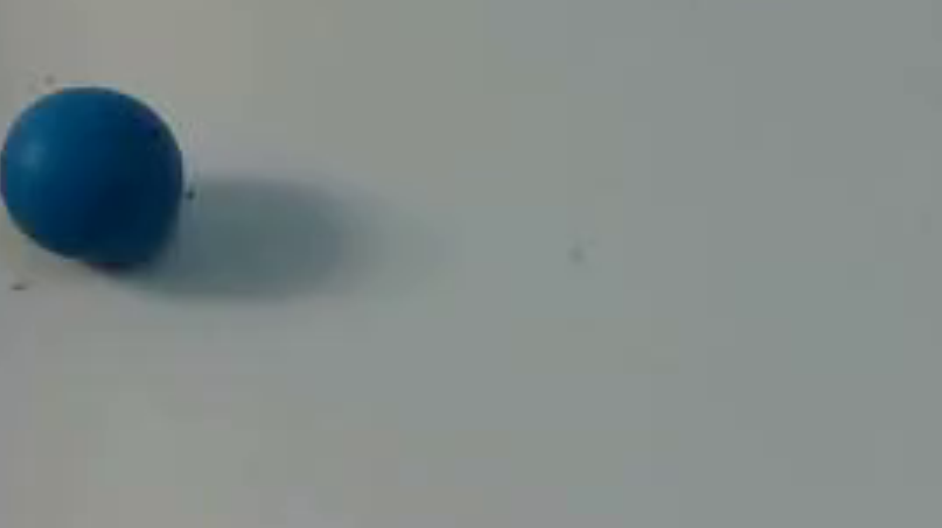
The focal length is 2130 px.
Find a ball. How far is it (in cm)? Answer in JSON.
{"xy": [96, 173], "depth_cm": 48.4}
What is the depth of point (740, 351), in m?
0.490
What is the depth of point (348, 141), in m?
0.542
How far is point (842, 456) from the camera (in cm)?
46.9
